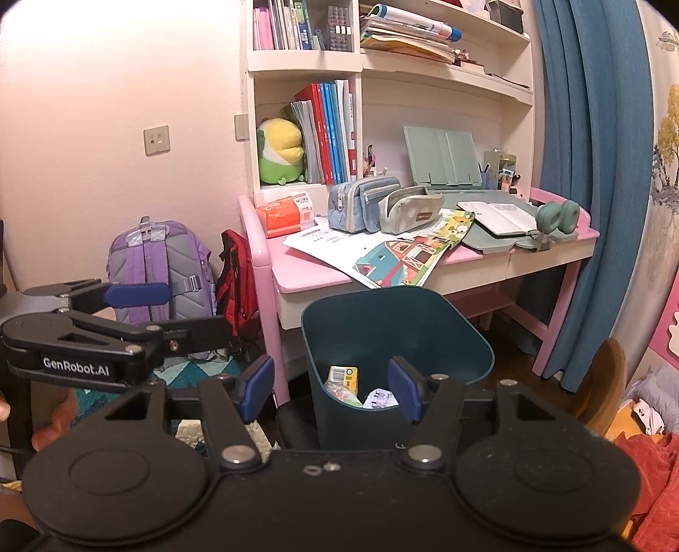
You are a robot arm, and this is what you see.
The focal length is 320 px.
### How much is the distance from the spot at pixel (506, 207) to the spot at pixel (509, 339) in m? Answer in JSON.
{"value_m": 0.865}

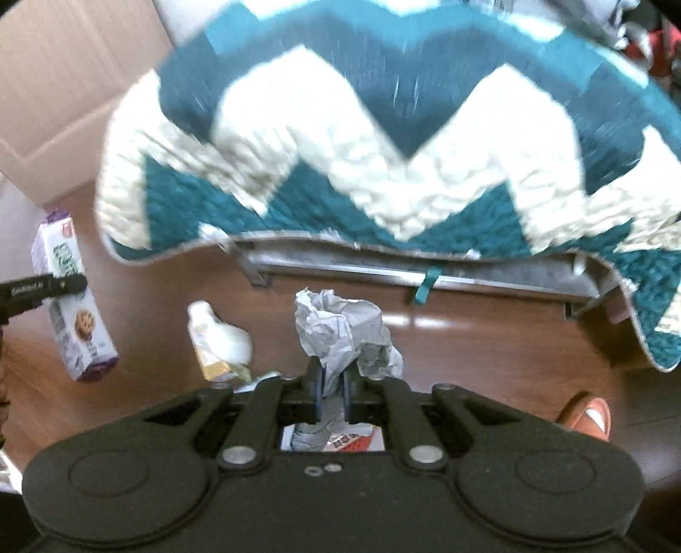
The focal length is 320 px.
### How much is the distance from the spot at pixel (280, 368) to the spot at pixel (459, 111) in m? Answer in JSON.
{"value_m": 0.420}

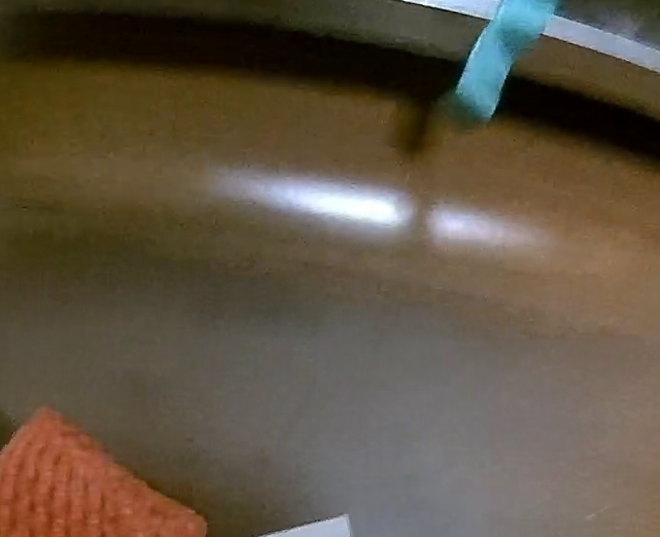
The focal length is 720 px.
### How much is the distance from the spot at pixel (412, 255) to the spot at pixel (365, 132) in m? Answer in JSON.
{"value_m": 0.061}

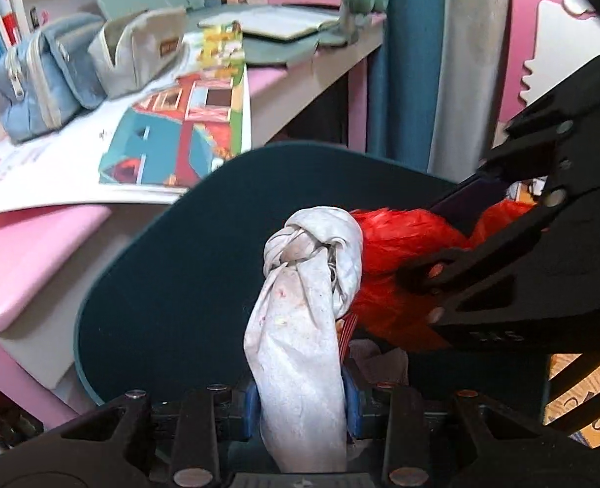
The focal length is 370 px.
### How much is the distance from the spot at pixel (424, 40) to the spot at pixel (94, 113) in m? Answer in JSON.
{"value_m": 0.912}

